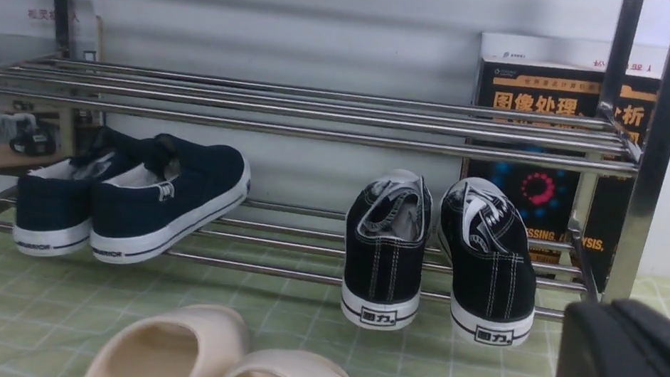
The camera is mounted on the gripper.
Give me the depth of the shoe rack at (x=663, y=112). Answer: 47.8 cm.
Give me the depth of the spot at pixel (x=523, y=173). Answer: 78.7 cm.
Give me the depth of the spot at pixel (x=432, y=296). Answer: 62.1 cm.
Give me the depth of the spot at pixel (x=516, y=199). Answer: 79.8 cm.
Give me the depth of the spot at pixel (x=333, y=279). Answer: 70.9 cm.
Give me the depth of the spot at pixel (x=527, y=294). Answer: 52.3 cm.
